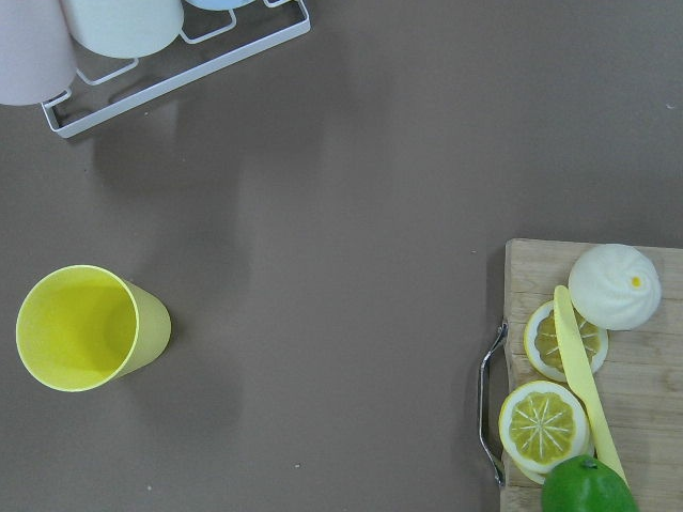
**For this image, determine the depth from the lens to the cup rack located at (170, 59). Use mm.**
415 mm.

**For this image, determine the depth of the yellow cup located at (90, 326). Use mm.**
360 mm.

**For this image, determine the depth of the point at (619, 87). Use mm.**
402 mm.

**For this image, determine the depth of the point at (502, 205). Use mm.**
388 mm.

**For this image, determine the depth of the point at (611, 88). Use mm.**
402 mm.

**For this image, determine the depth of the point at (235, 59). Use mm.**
413 mm.

